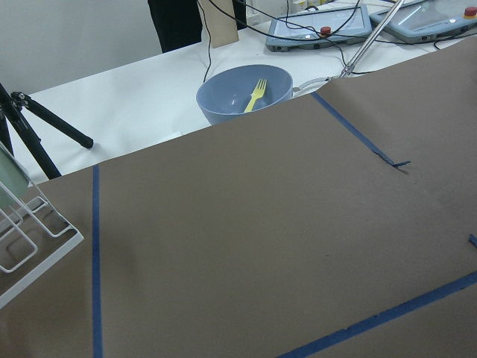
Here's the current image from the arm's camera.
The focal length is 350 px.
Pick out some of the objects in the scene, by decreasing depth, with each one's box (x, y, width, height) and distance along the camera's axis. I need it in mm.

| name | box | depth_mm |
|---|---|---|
| blue bowl | [196, 64, 97, 61] | 753 |
| yellow fork | [244, 78, 23, 35] | 750 |
| black tripod | [0, 84, 93, 95] | 620 |
| white dish rack | [0, 143, 83, 166] | 473 |
| light green plate | [0, 146, 28, 62] | 419 |

